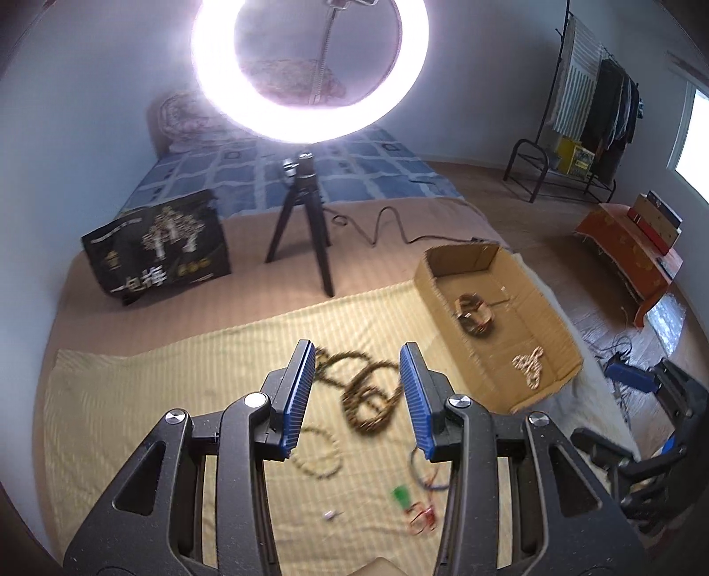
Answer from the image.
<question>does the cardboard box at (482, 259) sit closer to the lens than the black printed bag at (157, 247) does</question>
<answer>no</answer>
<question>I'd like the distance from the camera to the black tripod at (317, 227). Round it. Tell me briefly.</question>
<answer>Around 36 centimeters.</answer>
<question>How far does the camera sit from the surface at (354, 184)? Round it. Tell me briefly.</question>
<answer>68 centimeters from the camera.</answer>
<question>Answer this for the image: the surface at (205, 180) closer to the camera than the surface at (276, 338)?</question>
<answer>no</answer>
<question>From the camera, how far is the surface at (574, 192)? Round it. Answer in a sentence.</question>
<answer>It's 195 centimeters away.</answer>
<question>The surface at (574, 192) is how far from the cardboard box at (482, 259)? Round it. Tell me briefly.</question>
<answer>Best guess: 260 centimeters.</answer>
